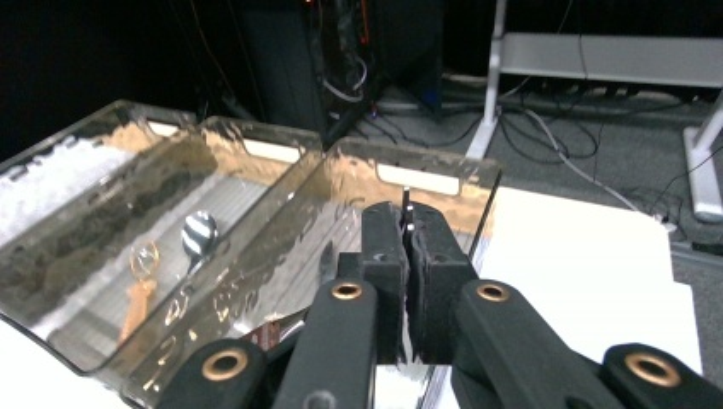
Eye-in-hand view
What's nearer the camera in this picture, the surface at column 374, row 183 or the surface at column 282, row 69?

The surface at column 374, row 183.

What's nearer the camera in this picture, the surface at column 664, row 210 or the surface at column 657, row 142?

The surface at column 664, row 210.

What's nearer the camera in this picture, the surface at column 677, row 72 or the surface at column 290, row 251?

The surface at column 290, row 251.

